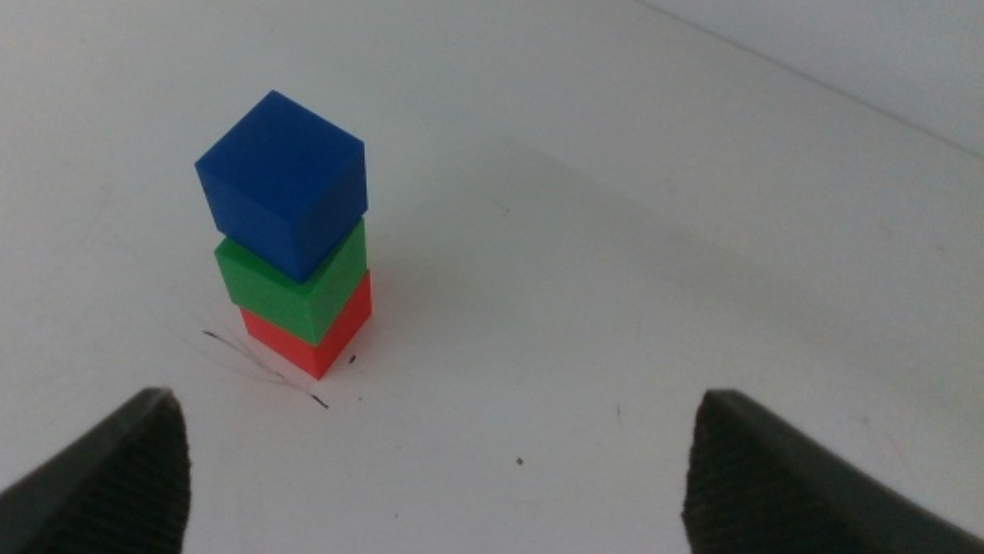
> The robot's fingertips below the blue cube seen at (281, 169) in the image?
Yes.
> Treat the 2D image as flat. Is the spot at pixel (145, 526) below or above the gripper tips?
In the 2D image, the spot at pixel (145, 526) is below the gripper tips.
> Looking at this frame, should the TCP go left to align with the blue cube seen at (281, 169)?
yes
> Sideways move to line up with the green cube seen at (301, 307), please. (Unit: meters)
0.050 m to the left, roughly.
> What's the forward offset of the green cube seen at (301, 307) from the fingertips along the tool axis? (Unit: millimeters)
245 mm.
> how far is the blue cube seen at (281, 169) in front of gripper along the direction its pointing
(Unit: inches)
Something like 9.0 in.
